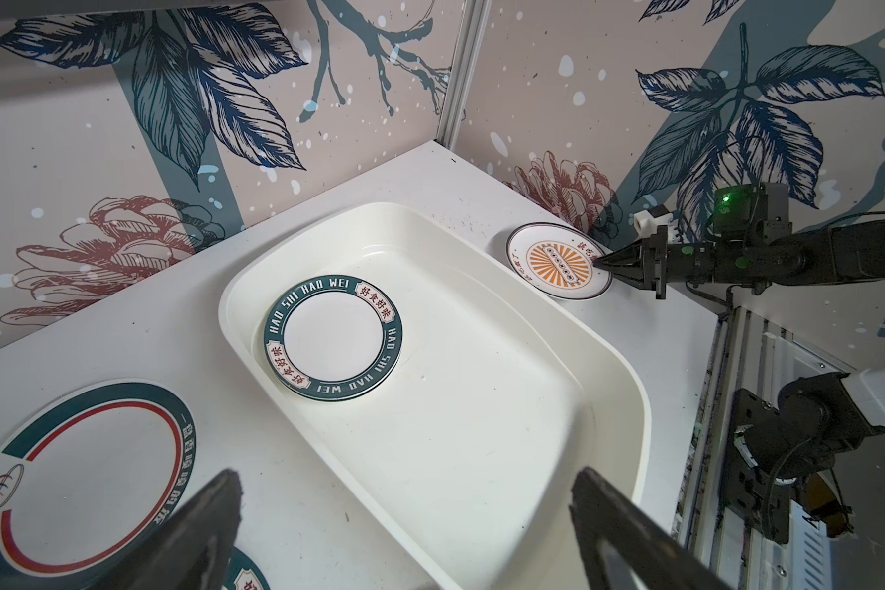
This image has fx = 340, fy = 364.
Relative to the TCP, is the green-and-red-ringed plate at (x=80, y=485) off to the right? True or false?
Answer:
False
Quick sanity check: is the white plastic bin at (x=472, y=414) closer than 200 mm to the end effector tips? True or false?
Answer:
False
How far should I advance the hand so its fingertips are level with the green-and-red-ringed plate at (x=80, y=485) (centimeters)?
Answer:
Approx. 15.5 cm
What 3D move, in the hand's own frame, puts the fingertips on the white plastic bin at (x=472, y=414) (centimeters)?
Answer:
Right by 9.1 cm, down by 23.9 cm and forward by 25.8 cm
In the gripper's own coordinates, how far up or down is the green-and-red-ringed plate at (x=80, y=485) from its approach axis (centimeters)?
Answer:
Down by 21.7 cm
